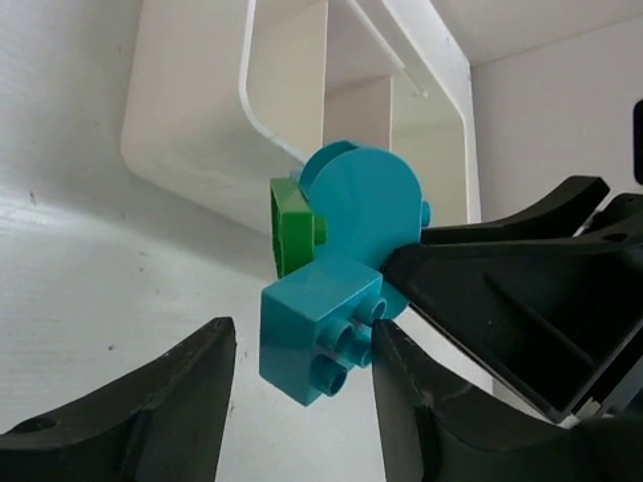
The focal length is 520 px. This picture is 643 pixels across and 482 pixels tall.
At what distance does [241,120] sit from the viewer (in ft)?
0.645

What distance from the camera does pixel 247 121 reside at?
19.6 cm

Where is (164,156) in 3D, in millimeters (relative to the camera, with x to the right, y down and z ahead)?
(-69, -37, 231)

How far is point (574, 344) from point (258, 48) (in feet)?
0.860

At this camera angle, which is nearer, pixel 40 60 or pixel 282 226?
pixel 282 226

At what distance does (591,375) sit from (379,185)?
99 millimetres

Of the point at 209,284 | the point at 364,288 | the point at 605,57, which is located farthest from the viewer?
the point at 605,57

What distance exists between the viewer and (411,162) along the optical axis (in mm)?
446

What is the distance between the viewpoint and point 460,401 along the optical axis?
0.084 m

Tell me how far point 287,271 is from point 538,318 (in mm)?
92

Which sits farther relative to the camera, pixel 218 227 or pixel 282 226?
pixel 218 227

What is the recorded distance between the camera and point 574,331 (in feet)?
0.610

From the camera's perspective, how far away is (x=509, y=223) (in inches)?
8.80

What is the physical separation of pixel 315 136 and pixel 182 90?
0.274 ft

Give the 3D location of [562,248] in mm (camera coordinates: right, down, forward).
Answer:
(84, 3, 179)

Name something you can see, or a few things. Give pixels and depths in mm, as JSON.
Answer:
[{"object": "smaller cyan brick", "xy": [316, 332], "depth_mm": 134}, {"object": "green brick", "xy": [290, 226], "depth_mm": 155}]

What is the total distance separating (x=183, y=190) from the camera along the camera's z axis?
270mm

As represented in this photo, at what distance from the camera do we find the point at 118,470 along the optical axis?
66 millimetres
